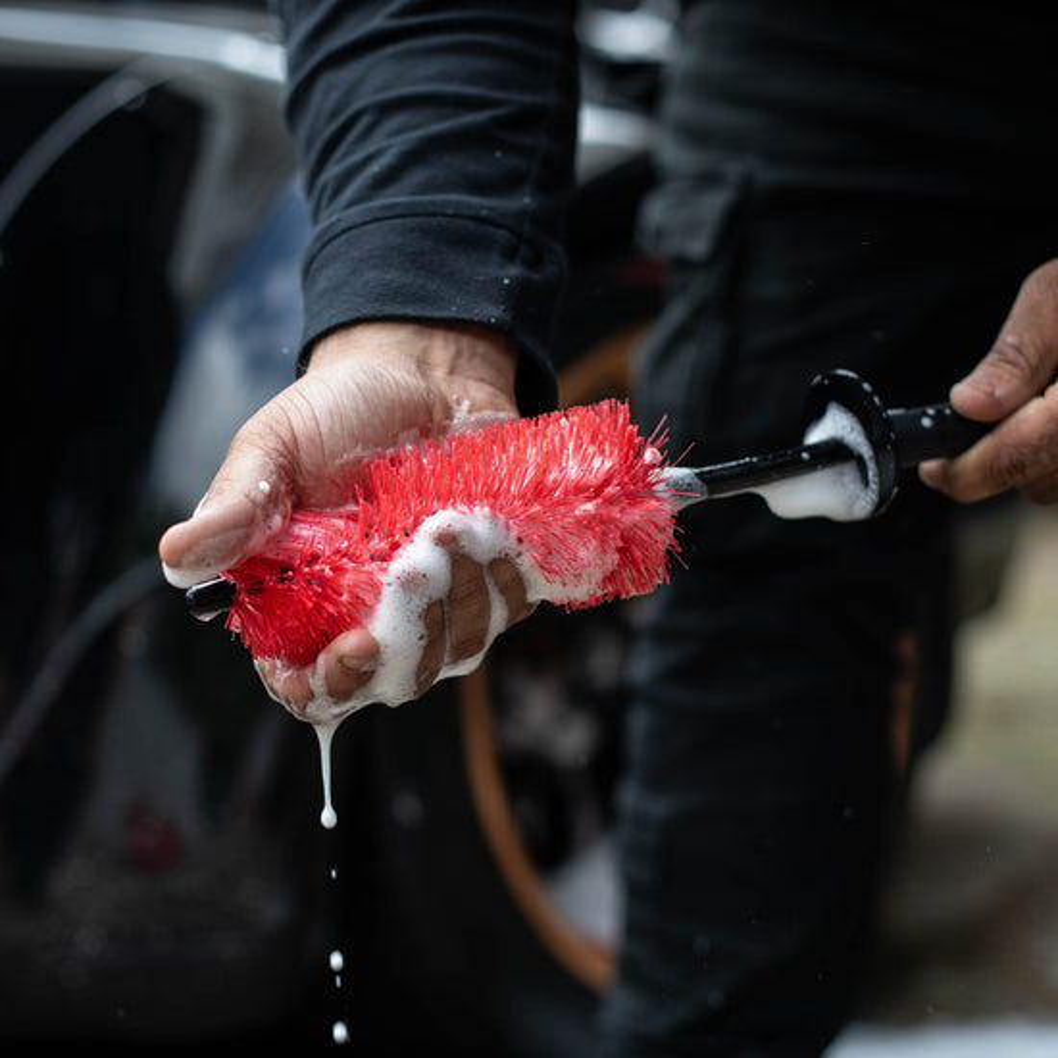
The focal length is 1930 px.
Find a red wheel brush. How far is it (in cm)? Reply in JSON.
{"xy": [547, 516], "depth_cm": 68.6}
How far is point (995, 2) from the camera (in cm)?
85.5
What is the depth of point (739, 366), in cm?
96.4
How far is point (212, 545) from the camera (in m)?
0.650
